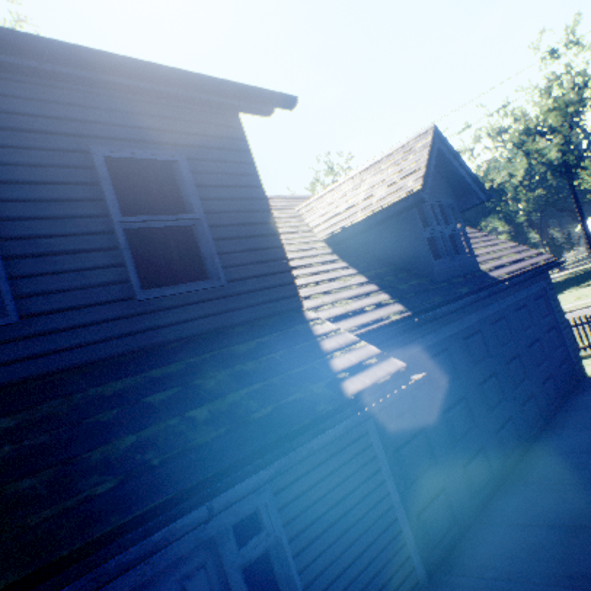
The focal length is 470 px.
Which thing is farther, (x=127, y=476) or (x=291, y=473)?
(x=291, y=473)

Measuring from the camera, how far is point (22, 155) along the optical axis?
14.4 ft

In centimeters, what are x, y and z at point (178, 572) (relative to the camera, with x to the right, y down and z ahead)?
(-99, 239, 420)

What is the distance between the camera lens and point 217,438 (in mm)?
3581

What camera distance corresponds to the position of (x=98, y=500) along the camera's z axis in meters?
2.96

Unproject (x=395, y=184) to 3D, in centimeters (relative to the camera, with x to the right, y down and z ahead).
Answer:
(203, -224, 914)

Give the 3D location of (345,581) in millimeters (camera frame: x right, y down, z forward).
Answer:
(586, 3207, 5236)

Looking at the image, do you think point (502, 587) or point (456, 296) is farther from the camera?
point (456, 296)

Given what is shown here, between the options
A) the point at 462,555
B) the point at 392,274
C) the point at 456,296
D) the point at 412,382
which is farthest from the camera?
the point at 392,274

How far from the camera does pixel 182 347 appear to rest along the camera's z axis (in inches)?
186

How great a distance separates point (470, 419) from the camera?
797cm

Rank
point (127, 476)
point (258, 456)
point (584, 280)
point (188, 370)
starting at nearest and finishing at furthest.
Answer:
point (127, 476)
point (258, 456)
point (188, 370)
point (584, 280)

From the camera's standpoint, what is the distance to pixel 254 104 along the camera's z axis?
6.16 m

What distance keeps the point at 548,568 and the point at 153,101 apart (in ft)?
23.8

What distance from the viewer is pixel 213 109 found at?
603 centimetres

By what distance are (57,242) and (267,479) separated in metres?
2.76

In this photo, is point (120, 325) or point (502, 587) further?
point (502, 587)

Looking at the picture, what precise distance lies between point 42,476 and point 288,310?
10.8ft

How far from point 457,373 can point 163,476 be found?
245 inches

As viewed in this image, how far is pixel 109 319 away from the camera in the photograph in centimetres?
443

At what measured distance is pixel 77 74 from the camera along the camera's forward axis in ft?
15.6

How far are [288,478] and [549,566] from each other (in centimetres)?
347

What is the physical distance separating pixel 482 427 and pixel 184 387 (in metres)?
6.14
